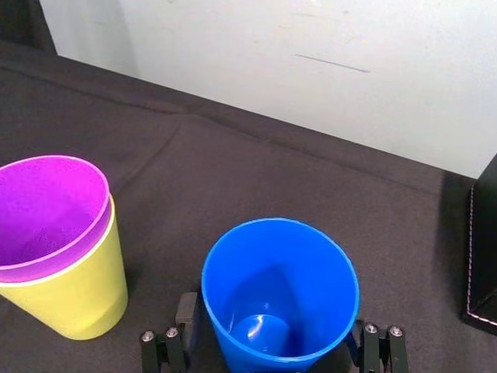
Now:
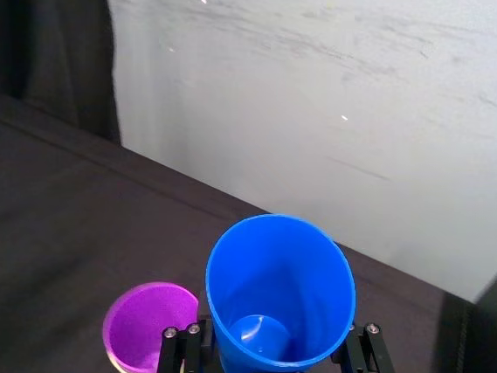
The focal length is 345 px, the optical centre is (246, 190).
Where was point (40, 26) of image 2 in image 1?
out of view
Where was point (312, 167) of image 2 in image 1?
[280, 70]
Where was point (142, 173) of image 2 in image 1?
[66, 75]
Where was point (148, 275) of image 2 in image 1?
hidden
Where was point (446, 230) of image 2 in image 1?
[434, 124]
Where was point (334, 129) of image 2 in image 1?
[301, 17]
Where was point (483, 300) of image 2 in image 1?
[496, 163]
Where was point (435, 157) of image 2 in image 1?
[421, 35]
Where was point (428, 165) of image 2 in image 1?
[413, 46]
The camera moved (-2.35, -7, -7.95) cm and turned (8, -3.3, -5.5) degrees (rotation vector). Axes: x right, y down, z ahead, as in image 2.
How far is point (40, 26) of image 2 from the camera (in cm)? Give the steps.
In image 1: out of view, so can't triangulate
Depth ≈ 68.0 cm
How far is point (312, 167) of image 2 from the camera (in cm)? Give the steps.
In image 1: (280, 70)
Lens distortion: small
With the camera's turn undone = (280, 70) rotated by (-8, 3.3, 5.5) degrees = (307, 126)
Parallax in y = 126 − 167 = -41 px
Pixels from centre = 126 − 190 = -64 px
Depth = (focal length × move down − pixels from centre × move ahead) ÷ parallax = (345 × (-7) − (-64) × (-7.95)) ÷ (-41) = (-2415 − 508.8) ÷ (-41) = -2923.8 ÷ (-41) = 71.3 cm
